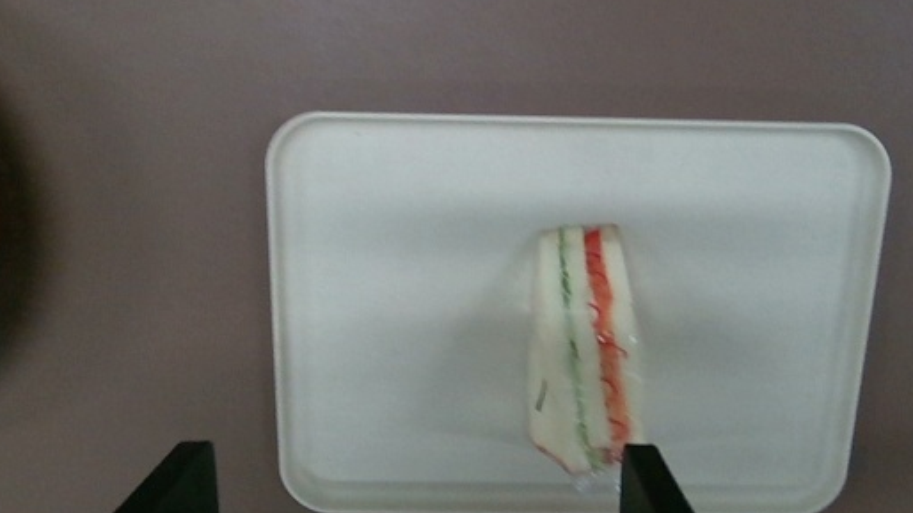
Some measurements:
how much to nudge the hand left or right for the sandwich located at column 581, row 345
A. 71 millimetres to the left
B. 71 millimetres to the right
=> B. 71 millimetres to the right
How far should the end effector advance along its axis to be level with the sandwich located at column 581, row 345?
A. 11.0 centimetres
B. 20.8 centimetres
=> B. 20.8 centimetres
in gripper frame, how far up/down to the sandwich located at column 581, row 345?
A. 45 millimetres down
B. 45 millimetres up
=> A. 45 millimetres down
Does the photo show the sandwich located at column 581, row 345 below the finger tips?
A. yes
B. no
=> B. no
